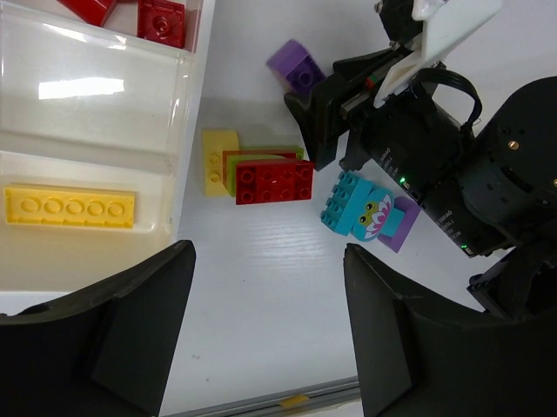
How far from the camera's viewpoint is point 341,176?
37.0 centimetres

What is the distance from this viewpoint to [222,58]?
0.30 meters

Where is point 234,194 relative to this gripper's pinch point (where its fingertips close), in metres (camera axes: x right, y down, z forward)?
(-0.029, -0.030, 0.122)

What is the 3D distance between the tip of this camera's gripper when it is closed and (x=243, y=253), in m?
0.22

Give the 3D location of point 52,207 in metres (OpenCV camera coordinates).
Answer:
(-0.189, -0.004, 0.284)

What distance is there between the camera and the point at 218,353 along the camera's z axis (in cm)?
40.4

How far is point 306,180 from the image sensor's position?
0.909 ft

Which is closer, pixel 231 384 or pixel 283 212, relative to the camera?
pixel 283 212

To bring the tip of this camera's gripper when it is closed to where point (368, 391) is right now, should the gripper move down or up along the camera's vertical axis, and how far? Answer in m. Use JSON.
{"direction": "down", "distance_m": 0.038}

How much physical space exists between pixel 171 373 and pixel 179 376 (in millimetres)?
10

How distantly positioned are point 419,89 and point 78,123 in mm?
259

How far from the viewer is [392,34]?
0.18 metres

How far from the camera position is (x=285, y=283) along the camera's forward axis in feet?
1.32

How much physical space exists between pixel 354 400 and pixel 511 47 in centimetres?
51.2

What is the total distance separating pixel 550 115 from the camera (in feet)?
0.48

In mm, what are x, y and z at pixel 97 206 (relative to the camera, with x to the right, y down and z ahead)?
(-157, -5, 295)

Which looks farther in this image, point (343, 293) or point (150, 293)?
point (343, 293)

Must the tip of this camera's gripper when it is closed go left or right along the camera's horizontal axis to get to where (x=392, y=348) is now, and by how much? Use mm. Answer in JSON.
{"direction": "right", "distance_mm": 33}

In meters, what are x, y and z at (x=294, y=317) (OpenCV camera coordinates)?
(0.020, 0.131, 0.423)

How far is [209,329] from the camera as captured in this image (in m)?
0.39

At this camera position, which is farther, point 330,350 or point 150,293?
point 330,350

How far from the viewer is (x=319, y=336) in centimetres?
44.9

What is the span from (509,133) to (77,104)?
0.29m

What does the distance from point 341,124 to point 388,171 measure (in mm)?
47

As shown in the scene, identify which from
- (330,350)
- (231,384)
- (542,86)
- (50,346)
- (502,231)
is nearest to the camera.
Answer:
(50,346)

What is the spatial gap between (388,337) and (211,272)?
300 millimetres

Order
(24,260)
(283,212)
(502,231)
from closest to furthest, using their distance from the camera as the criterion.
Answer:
(502,231) → (24,260) → (283,212)
